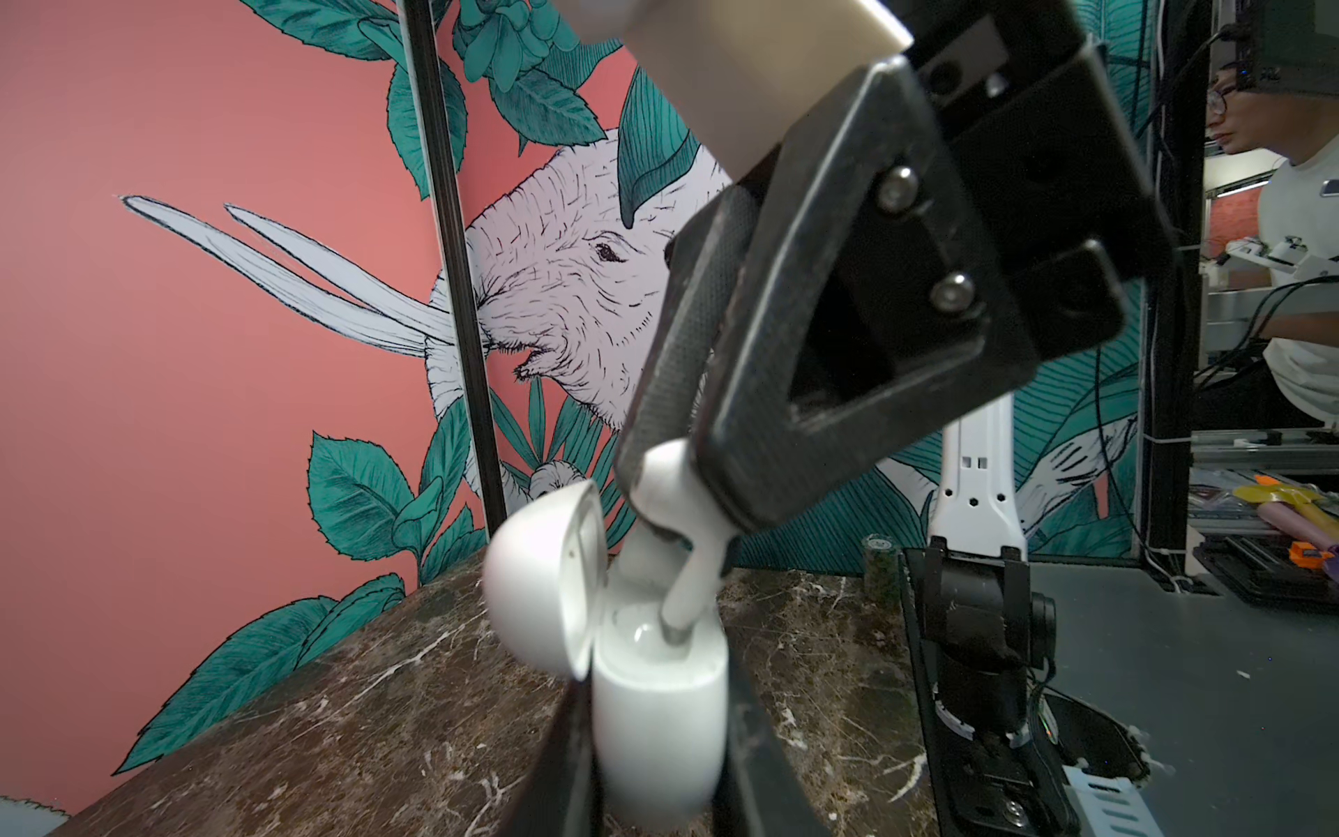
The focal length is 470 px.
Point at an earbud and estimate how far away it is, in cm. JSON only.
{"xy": [670, 486], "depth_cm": 6.3}
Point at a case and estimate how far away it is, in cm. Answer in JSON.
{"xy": [658, 718], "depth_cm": 6.2}
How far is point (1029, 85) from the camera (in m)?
0.086
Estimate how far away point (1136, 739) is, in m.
0.371
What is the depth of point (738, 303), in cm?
7.0
